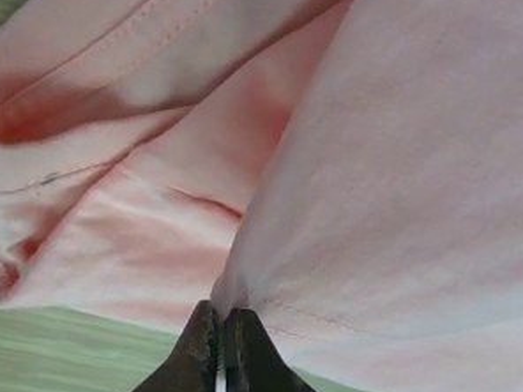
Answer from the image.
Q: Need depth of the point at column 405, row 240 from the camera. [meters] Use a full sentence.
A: In this image, the depth of the point at column 405, row 240 is roughly 0.188 meters.
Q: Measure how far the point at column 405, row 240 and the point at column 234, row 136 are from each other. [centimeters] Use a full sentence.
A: The segment joining the point at column 405, row 240 and the point at column 234, row 136 has a length of 5.4 centimeters.
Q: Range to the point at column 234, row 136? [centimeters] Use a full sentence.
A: Seen from the camera, the point at column 234, row 136 lies at a depth of 17.7 centimeters.
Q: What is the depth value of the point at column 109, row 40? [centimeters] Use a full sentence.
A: The point at column 109, row 40 sits 15.5 centimeters from the camera.
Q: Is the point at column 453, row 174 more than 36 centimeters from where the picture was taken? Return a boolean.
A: False
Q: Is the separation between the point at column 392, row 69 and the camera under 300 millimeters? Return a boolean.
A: True
